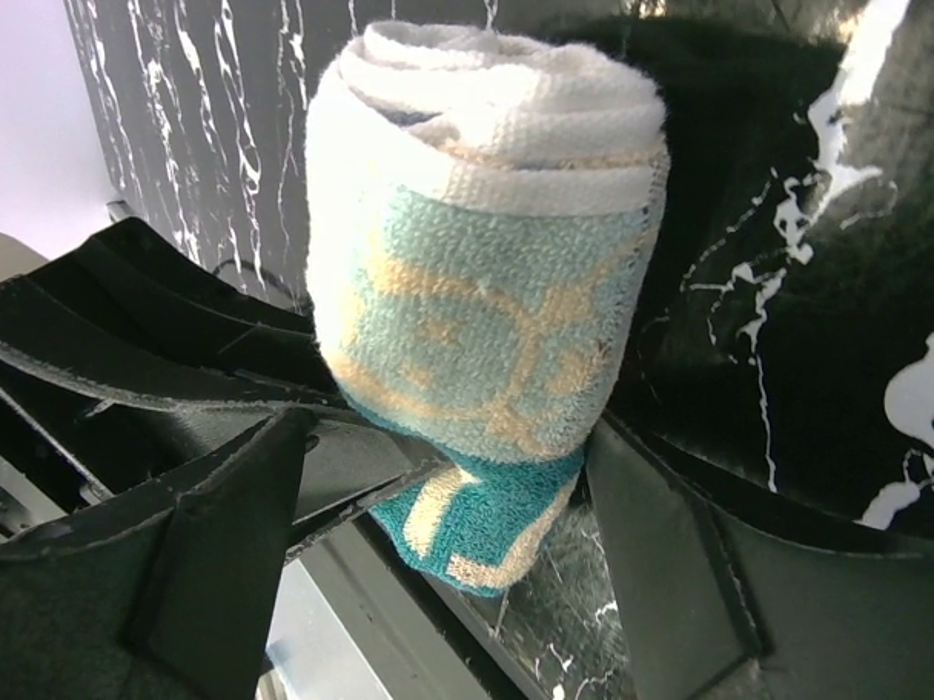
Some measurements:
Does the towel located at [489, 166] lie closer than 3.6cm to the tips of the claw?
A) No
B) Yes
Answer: A
